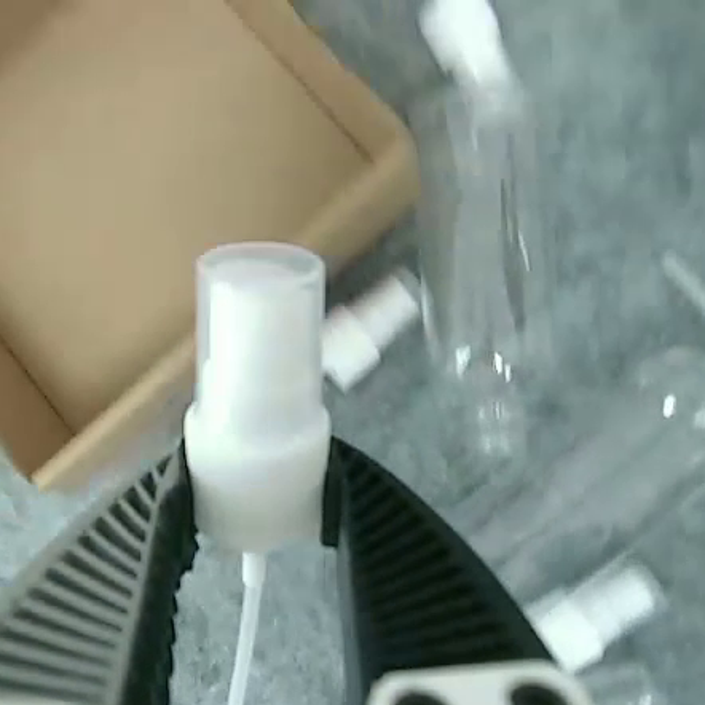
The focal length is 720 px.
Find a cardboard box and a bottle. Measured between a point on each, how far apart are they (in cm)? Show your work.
Cardboard box: at (29, 163), depth ≈ 28.5 cm
Bottle: at (472, 126), depth ≈ 25.5 cm
Offset in the image plane ≈ 16.8 cm
Depth offset = 28.5 - 25.5 = 3.0 cm
Total distance = √(offset in the image plane² + depth offset²) = √(16.8² + 3.0²) = 17.1 cm
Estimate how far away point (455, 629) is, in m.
0.090
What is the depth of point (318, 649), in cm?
25.4
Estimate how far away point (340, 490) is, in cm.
12.3
